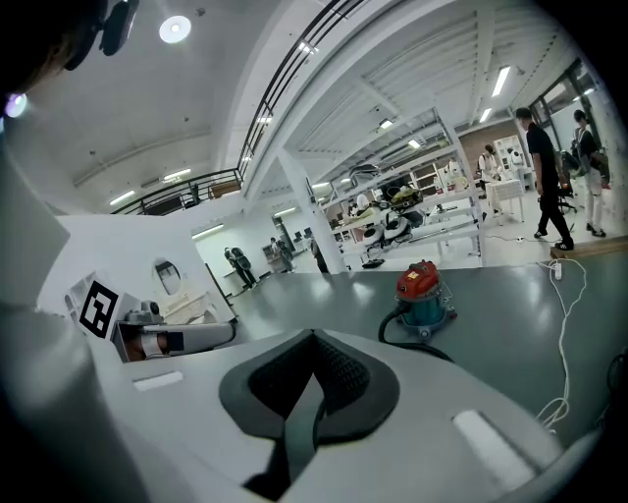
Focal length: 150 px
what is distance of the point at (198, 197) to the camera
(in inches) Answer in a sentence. The range from the camera to the point at (198, 197) is 134.4 inches.
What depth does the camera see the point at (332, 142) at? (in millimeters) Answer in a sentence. The point at (332, 142) has a depth from the camera of 2961 millimeters.
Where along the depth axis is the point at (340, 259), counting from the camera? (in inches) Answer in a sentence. The z-distance from the camera to the point at (340, 259) is 99.2 inches.
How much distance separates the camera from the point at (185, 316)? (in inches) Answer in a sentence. Along the camera's viewing axis, the point at (185, 316) is 61.1 inches out.
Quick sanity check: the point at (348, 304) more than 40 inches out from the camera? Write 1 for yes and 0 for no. 1
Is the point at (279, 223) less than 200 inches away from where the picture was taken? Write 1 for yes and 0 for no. 0
